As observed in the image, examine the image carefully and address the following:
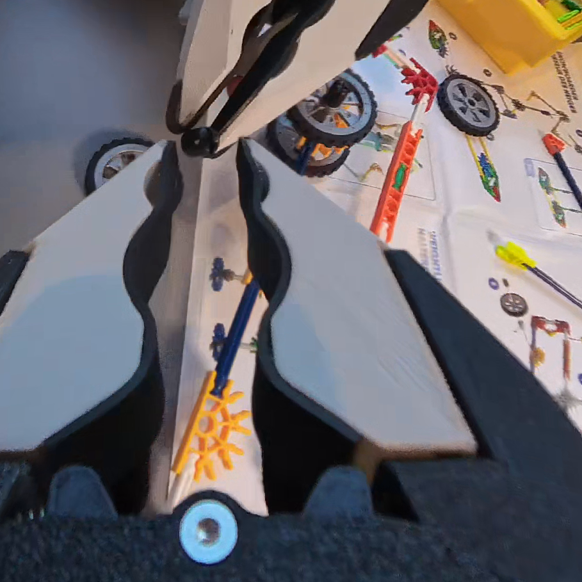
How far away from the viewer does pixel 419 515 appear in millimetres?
65

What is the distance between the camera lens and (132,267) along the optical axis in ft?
0.298

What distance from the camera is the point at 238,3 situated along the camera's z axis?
143 millimetres

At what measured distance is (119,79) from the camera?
243 millimetres

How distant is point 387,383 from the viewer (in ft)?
0.253

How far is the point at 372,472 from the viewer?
0.230 feet

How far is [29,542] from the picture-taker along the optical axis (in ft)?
0.172

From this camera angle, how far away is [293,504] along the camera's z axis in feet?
0.724

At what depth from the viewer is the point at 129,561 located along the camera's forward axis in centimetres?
5.3
